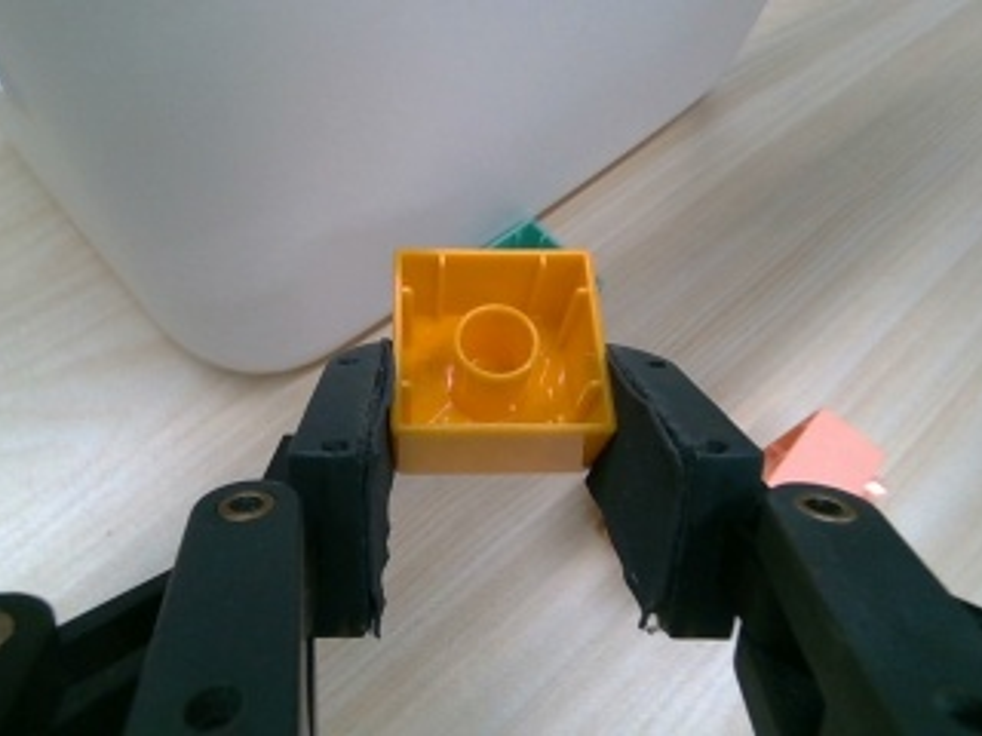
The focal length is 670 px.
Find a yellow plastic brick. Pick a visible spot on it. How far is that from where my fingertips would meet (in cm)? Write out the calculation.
Where the fingertips would meet: at (498, 412), depth ~ 11.4 cm
Yellow plastic brick: at (501, 403), depth ~ 9.3 cm
Ahead = object depth - fingertip depth = 9.3 - 11.4 = -2.1 cm
Right of the fingertips ~ -0.1 cm
Down from the fingertips ~ -0.3 cm
Total distance = sqrt(ahead**2 + right**2 + down**2) = sqrt((-2.1)**2 + (-0.1)**2 + (-0.3)**2) = 2.1 cm
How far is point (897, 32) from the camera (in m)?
0.31
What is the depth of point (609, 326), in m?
0.22
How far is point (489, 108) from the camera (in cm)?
14.7
